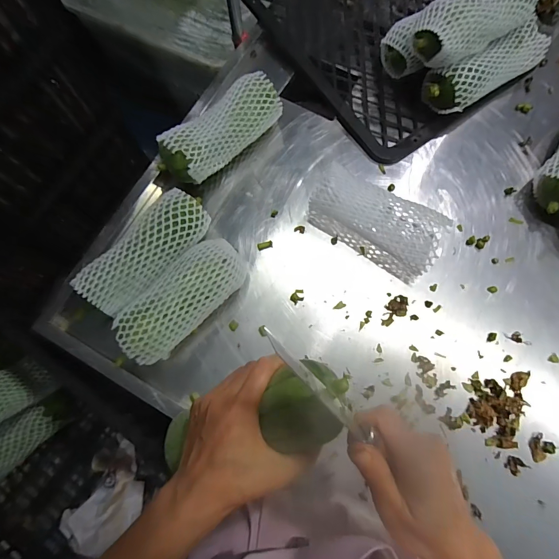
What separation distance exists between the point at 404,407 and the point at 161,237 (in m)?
0.381

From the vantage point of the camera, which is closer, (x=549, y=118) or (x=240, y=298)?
(x=240, y=298)

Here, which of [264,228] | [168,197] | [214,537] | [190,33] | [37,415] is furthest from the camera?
[190,33]

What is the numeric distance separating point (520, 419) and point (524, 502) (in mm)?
95

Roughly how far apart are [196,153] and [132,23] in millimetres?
960

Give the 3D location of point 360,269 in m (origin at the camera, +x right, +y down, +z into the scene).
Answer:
(0.117, -0.014, 0.505)

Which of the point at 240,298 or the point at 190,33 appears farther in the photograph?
the point at 190,33

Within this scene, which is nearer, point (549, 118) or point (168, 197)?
point (168, 197)

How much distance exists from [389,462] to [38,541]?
70.7cm

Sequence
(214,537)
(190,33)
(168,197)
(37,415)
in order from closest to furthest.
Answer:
(214,537) < (168,197) < (37,415) < (190,33)

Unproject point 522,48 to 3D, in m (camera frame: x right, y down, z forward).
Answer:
(0.353, -0.337, 0.510)

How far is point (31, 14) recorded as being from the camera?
738 mm

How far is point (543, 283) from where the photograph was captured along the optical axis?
1.609ft

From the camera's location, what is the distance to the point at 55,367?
49.1 centimetres

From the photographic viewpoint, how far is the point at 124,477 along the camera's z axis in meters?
0.517

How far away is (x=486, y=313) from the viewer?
48.5cm

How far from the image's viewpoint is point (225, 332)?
1.598 ft

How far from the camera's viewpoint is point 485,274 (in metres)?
0.499

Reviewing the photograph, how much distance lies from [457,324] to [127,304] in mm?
438

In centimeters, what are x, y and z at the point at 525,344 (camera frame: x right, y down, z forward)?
(33.0, 8.7, 47.0)

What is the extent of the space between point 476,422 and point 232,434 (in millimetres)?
349

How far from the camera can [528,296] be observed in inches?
19.24

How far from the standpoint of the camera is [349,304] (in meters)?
0.490
